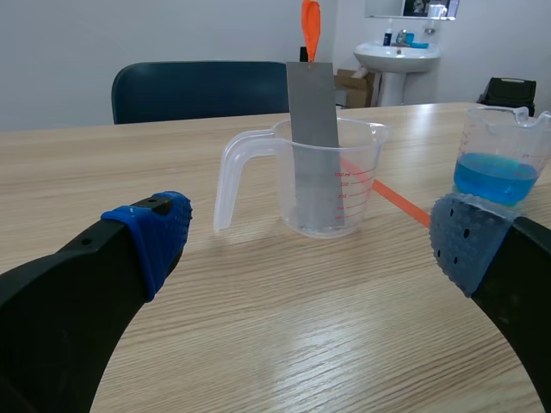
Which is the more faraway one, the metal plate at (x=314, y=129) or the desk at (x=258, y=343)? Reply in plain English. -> That's the metal plate.
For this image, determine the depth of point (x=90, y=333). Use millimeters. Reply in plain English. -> The camera is 77 mm from point (x=90, y=333).
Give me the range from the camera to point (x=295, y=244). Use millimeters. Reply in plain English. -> It's roughly 288 mm from the lens.
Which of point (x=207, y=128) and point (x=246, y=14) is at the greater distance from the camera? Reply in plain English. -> point (x=246, y=14)
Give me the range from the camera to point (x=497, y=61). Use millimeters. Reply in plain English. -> It's about 2283 mm away.
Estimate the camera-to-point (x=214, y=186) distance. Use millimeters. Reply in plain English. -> It's 379 mm away.
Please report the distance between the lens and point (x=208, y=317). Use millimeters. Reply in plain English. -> I'd estimate 213 mm.
